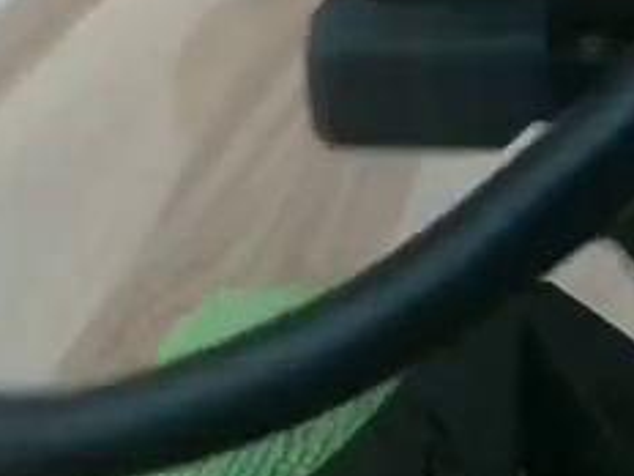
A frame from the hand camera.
From where the picture was taken, point x=323, y=228 is about nineteen centimetres away.
Point x=342, y=39 lies at roughly twelve centimetres from the camera.
A straight line from point x=553, y=326 to point x=342, y=39 would be five centimetres long.
The distance between the lens and point x=553, y=326 is nine centimetres.
Between point x=124, y=332 and point x=457, y=460, the one that lies farther from the camera is point x=124, y=332.
The camera is separated from point x=56, y=176 by nineteen centimetres.
Looking through the camera, point x=127, y=250 is about eighteen centimetres away.
